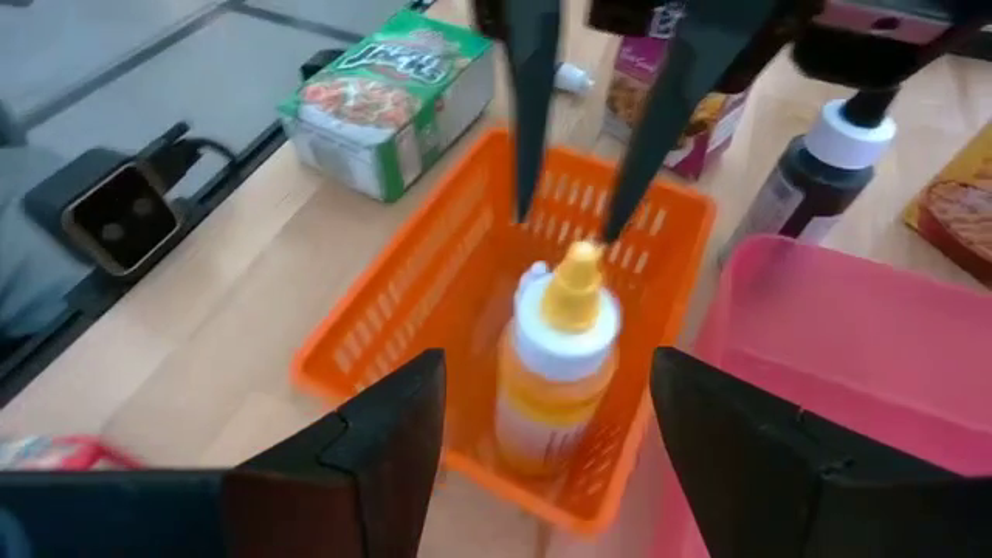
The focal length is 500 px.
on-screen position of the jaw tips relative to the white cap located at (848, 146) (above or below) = below
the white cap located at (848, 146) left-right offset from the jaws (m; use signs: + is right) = 0.121
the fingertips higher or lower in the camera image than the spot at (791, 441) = higher
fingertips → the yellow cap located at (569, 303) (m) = 0.019
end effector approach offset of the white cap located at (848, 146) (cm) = 9.9
